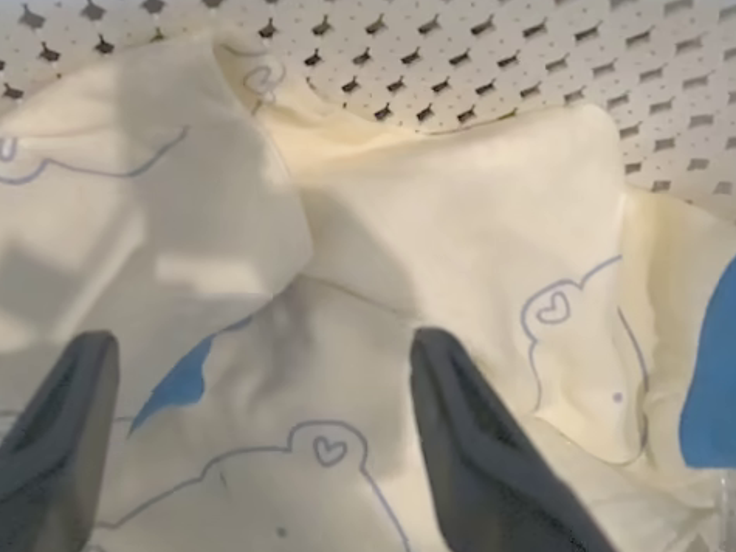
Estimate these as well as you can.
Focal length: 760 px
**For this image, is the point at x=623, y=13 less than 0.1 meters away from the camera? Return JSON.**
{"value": false}

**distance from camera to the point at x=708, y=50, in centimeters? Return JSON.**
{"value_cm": 18.0}

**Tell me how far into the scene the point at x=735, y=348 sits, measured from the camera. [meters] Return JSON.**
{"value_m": 0.207}

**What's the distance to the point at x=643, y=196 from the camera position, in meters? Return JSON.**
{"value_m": 0.229}

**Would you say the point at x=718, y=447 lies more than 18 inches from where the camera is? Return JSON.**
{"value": false}

